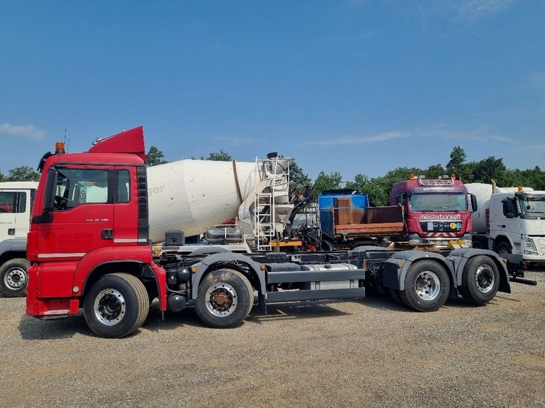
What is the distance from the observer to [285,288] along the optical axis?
8.59m

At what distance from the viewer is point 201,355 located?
602 cm

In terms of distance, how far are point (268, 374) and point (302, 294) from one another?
9.99 feet

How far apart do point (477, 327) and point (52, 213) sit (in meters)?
7.33

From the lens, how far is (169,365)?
5.62 meters

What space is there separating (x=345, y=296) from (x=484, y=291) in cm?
318

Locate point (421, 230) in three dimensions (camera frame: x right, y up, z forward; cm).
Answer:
(441, -80, 1277)

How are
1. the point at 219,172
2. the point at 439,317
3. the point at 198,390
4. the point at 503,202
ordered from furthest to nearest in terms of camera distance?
the point at 503,202 > the point at 219,172 > the point at 439,317 > the point at 198,390

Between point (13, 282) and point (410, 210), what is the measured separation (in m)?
11.1

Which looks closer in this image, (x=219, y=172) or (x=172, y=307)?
(x=172, y=307)

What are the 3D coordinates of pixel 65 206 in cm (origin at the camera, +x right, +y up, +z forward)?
(-329, -4, 683)

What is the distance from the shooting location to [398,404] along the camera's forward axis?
4.34 meters

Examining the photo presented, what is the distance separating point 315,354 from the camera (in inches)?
236

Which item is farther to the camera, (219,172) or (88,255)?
(219,172)

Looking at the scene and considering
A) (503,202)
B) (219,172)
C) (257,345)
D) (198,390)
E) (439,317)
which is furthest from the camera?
(503,202)

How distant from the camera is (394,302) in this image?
388 inches

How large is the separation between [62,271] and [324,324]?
4.52 meters

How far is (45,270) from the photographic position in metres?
6.72

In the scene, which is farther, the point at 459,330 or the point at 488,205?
the point at 488,205

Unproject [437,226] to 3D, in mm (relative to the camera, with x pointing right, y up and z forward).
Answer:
(4883, -677, 12781)

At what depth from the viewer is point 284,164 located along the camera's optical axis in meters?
10.8

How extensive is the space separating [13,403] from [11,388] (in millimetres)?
495

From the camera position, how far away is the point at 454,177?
13875mm
